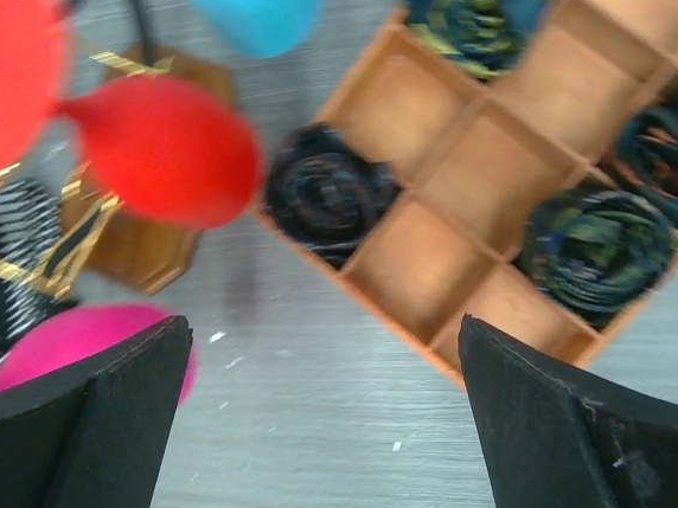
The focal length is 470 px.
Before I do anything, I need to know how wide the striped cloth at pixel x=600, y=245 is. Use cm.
8.8

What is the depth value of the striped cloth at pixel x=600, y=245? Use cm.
30.7

